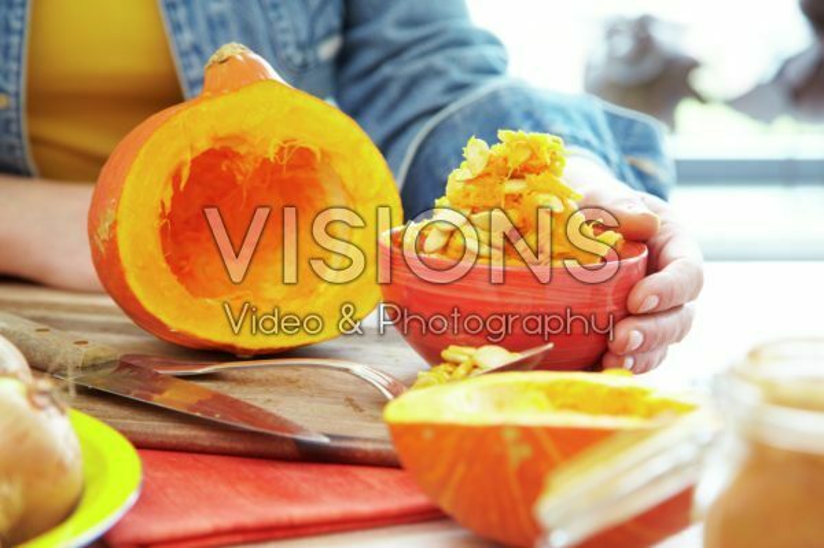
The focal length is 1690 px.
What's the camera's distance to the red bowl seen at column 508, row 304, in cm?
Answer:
86.2 centimetres
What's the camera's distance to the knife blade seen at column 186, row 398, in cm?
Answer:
83.8 centimetres
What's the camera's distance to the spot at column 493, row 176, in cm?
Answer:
88.3 centimetres
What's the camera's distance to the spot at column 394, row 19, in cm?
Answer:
125.2 centimetres
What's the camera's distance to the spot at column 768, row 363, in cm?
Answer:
65.4 centimetres
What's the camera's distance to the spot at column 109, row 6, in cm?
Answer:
120.8 centimetres
